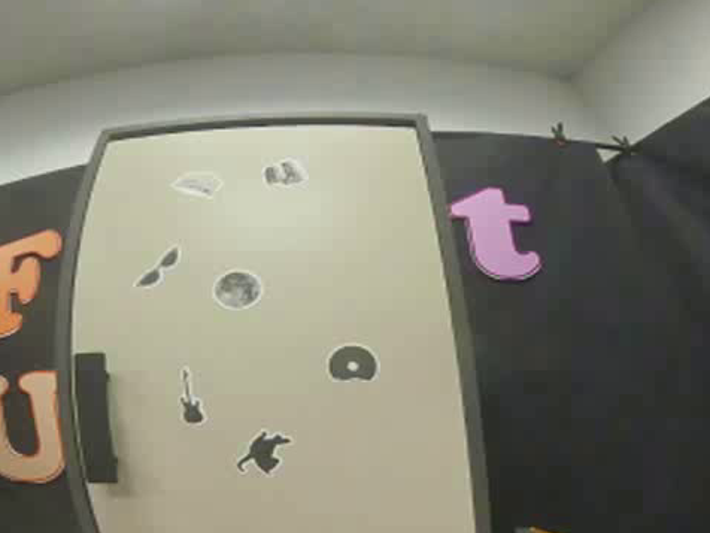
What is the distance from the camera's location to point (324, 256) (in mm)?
486

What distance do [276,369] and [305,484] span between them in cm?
12.5

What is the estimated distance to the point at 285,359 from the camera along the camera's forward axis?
0.440 meters

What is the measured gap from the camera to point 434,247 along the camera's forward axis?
0.508 m

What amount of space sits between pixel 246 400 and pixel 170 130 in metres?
0.368

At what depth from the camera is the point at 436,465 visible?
42.1cm

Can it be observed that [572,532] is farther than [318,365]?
Yes

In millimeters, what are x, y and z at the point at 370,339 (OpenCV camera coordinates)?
(15, 79, 459)

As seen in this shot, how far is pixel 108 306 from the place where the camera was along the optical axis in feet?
1.427

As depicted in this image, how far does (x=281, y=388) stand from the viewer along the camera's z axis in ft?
1.407

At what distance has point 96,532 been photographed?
0.348 meters

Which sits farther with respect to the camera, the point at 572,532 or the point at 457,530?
the point at 572,532

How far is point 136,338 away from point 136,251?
10.2 cm

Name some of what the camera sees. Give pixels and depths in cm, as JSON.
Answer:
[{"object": "tall cabinet", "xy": [306, 420], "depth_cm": 42.1}, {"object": "dark vertical handle", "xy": [94, 415], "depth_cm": 36.8}]

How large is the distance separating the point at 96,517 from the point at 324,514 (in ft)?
0.733

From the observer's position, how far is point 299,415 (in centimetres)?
42.2

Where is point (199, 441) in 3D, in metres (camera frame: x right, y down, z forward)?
(-0.144, 0.173, 0.399)
